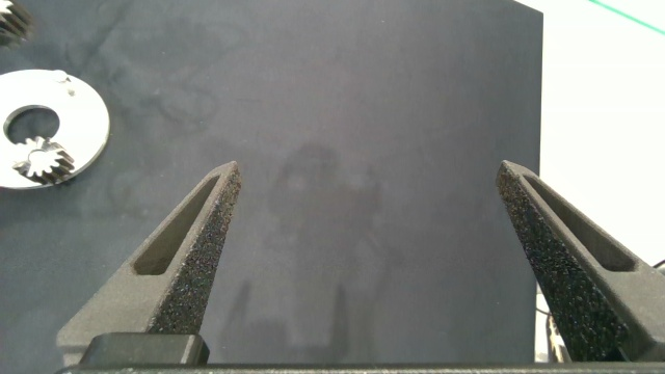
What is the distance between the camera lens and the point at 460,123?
0.487 meters

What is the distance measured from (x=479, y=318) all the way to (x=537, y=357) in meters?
0.086

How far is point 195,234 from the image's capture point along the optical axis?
0.289ft

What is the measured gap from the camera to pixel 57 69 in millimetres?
385

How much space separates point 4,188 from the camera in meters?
0.337

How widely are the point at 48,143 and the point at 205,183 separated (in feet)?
1.137

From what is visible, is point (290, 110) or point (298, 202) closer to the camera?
point (298, 202)

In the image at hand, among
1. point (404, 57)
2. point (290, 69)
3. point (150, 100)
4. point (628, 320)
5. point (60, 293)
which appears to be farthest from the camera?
point (404, 57)

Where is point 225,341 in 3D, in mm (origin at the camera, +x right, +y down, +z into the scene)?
(-112, 154, 336)

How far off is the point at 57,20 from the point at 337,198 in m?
0.399

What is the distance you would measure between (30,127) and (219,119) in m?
0.194

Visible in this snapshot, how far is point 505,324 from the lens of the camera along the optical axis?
407mm

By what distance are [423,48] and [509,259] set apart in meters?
0.331

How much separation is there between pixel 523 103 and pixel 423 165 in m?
0.217

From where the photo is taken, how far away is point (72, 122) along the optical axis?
36.2 cm

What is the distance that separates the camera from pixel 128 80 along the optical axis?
399mm

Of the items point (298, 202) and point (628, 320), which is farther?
point (298, 202)

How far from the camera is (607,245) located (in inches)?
3.26

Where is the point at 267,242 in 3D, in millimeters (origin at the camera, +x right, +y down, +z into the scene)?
(-78, 61, 376)

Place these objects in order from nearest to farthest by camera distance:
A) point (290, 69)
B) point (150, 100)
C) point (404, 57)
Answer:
point (150, 100) < point (290, 69) < point (404, 57)

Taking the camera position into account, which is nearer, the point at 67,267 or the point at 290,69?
the point at 67,267

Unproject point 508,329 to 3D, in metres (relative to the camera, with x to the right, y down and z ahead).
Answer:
(0.207, 0.172, 0.406)

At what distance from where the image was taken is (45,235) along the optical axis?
331mm
